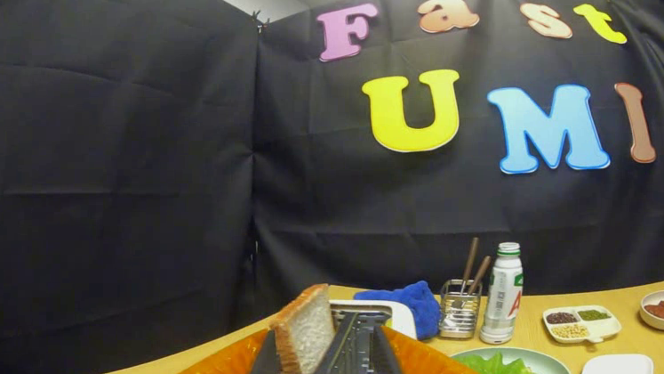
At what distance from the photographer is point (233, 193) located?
97.8 centimetres

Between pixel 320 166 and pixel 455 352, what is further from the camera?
pixel 320 166

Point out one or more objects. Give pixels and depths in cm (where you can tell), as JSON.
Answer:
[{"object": "bottle", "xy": [503, 294], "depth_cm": 38.1}, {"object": "pale green plate", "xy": [551, 369]}, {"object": "blue cloth", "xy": [410, 300]}, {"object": "divided dish", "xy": [581, 322]}, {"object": "utensil holder", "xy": [460, 307], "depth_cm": 44.9}]

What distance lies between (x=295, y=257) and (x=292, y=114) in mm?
582

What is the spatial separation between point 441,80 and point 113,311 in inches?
47.86

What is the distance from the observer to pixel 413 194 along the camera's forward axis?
0.816 m

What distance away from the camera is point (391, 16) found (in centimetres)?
91.5

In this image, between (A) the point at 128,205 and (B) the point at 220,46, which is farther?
(B) the point at 220,46

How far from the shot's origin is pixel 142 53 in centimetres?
66.7

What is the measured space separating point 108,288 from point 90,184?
31.3 centimetres

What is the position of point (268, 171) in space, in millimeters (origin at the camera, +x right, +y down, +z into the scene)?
(-232, -68, 1043)

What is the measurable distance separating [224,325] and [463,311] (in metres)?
0.806

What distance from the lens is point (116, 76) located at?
601 millimetres

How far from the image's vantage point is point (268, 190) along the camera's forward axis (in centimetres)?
103.6

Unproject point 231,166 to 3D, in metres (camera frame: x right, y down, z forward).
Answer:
(-0.350, -0.089, 0.978)

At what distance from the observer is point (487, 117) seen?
739 mm

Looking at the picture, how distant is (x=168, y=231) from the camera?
0.742 metres

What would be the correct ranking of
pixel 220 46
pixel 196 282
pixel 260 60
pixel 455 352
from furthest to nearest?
pixel 260 60, pixel 220 46, pixel 196 282, pixel 455 352
